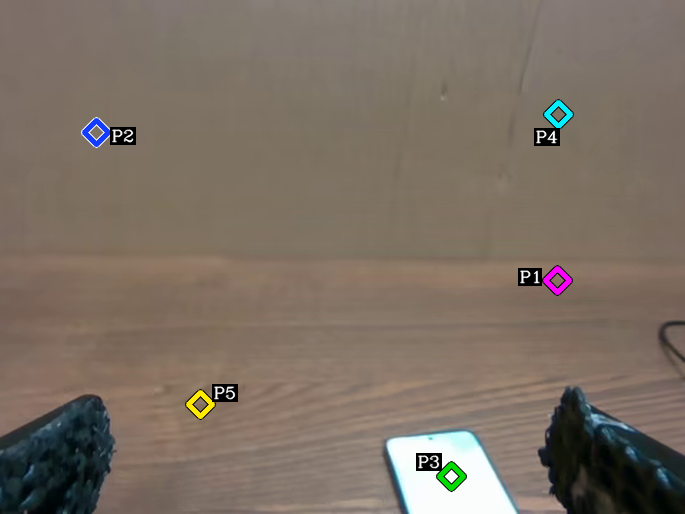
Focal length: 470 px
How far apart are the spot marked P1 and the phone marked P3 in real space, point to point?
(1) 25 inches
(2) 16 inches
2
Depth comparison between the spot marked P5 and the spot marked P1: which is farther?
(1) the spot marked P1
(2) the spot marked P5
1
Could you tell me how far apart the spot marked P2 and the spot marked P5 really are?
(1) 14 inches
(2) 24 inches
1
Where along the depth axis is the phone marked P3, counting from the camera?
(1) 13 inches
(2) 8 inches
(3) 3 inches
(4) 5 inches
1
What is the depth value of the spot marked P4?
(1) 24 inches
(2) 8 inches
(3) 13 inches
1
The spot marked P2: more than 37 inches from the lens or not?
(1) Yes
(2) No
2
